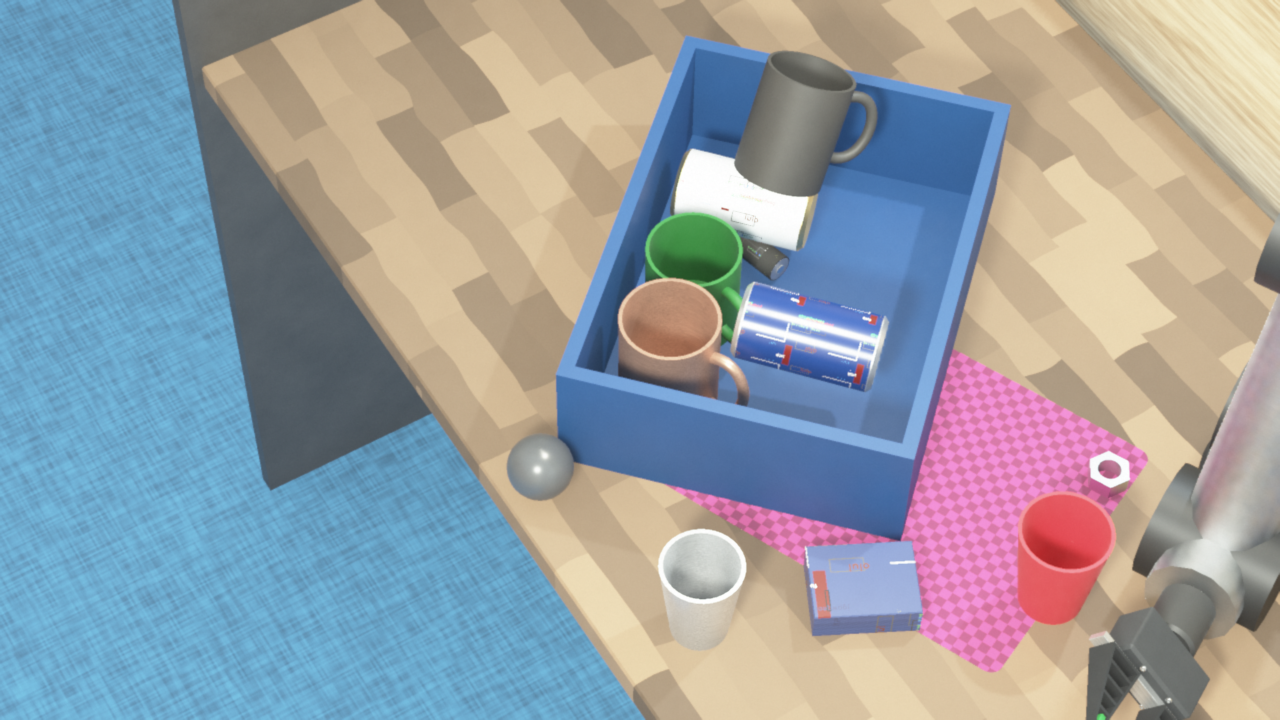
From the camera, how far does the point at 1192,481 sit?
2.093 meters

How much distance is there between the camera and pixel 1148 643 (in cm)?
199.8

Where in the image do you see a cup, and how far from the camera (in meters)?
(1061, 545), 2.131 meters

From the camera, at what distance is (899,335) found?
7.551ft

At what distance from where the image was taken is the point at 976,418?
2251mm

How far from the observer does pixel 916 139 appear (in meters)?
2.361

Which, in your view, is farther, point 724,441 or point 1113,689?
point 724,441

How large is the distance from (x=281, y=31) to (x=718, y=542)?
762mm

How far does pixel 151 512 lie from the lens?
3.043 m

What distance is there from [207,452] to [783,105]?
1133 millimetres

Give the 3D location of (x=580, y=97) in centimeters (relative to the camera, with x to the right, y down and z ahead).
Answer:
(-5.7, -25.0, 247.4)

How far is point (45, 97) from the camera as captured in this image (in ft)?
11.273

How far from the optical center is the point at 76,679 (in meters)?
2.907

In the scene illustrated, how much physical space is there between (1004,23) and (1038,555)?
2.077ft

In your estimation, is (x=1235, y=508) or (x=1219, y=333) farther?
(x=1219, y=333)

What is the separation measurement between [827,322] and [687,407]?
142mm

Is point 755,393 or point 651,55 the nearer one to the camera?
point 755,393

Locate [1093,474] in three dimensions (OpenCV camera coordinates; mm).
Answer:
(383, 97, 2196)
